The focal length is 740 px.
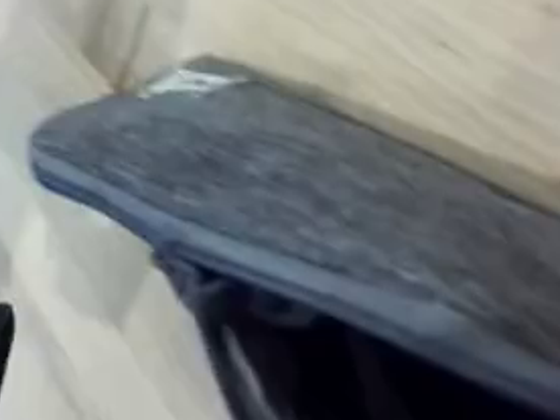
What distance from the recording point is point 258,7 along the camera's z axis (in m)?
0.293

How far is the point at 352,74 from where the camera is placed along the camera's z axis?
0.264 metres

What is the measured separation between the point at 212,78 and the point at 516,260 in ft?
0.414

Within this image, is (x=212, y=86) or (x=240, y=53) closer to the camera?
(x=212, y=86)

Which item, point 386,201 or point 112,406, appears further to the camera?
point 112,406

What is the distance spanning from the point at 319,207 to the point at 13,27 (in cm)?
31.9

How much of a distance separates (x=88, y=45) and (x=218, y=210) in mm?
225

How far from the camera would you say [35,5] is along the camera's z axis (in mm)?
411

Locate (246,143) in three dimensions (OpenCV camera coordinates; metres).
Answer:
(-0.010, -0.018, 0.204)

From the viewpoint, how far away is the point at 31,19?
1.361 feet

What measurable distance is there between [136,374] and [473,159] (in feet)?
0.633

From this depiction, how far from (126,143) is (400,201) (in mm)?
84

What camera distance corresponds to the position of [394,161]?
0.214 meters

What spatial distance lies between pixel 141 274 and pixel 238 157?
164mm

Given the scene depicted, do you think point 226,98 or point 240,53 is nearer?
point 226,98

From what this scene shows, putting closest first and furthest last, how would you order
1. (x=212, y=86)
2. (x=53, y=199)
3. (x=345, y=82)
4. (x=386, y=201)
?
(x=386, y=201)
(x=212, y=86)
(x=345, y=82)
(x=53, y=199)

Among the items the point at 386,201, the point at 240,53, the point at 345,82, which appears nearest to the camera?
the point at 386,201

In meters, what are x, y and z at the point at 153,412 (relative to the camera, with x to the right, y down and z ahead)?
(-0.059, 0.095, 0.338)

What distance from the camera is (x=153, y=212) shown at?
0.625ft

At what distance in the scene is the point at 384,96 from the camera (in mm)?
255

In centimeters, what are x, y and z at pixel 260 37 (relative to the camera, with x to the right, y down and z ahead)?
(-0.8, -6.6, 29.2)

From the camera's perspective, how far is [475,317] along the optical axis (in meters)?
0.173

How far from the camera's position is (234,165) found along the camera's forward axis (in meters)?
0.194
